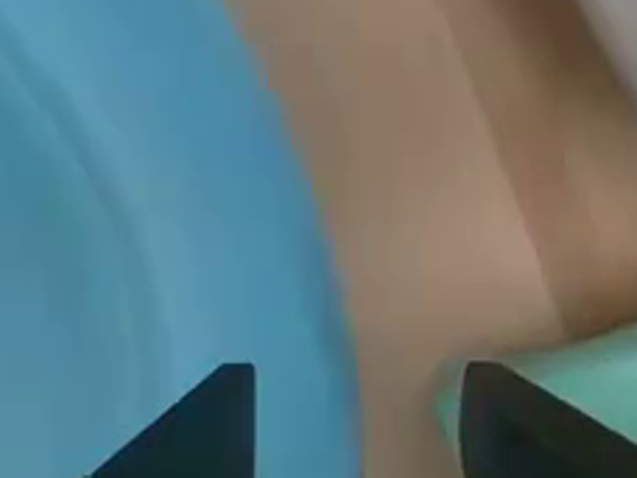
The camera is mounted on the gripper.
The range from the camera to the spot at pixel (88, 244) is 14.1cm.
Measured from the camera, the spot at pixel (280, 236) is 14.0cm away.
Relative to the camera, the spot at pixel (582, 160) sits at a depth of 14.7cm.
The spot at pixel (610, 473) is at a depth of 7.7cm.
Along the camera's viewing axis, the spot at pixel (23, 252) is 14.1cm out.
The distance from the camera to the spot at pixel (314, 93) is 14.2cm.
